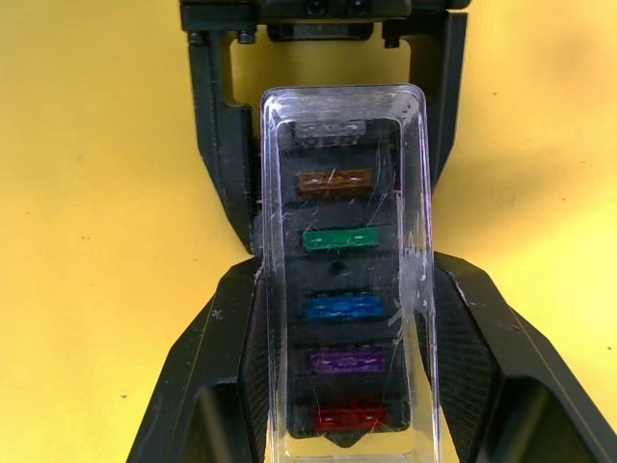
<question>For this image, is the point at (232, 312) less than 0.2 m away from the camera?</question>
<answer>yes</answer>
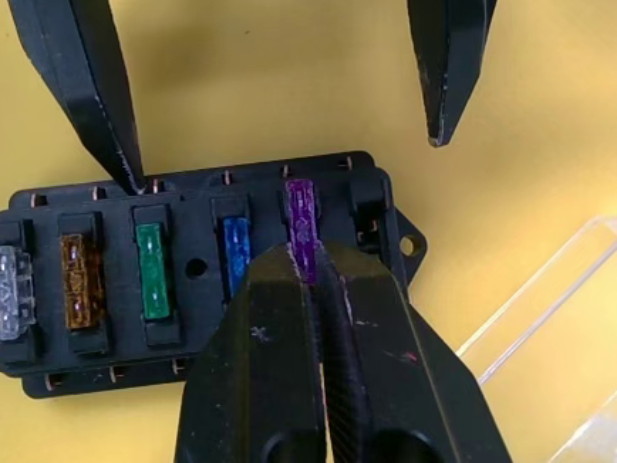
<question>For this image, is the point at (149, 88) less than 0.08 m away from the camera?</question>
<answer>no</answer>
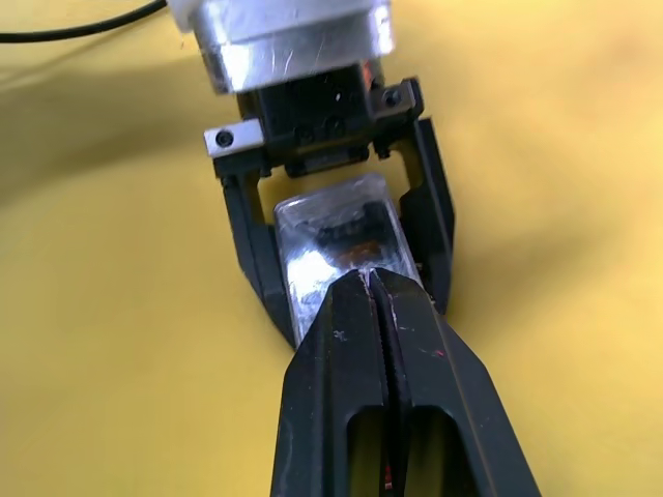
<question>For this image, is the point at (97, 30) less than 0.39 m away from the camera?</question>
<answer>yes</answer>
